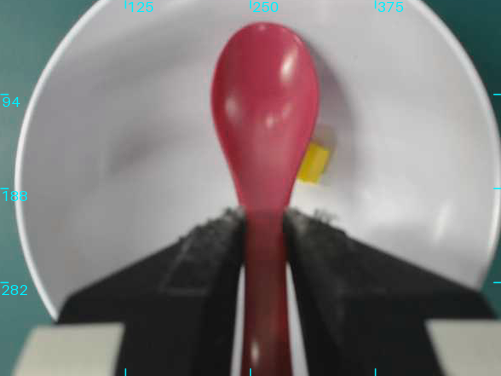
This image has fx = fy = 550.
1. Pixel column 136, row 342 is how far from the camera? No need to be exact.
75 mm
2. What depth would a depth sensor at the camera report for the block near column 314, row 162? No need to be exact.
221 mm
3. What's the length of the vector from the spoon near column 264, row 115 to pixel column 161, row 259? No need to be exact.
92 mm
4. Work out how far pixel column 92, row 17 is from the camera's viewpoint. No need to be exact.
180 mm
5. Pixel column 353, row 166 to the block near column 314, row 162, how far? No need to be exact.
16 mm
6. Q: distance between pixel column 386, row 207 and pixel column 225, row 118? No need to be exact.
72 mm
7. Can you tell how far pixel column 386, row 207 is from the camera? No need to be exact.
211 mm
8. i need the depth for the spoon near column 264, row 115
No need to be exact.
186 mm
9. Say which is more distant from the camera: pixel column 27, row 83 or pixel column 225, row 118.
Pixel column 27, row 83
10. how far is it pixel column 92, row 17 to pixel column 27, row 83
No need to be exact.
91 mm
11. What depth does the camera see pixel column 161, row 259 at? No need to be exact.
105 mm
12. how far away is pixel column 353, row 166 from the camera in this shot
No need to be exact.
221 mm
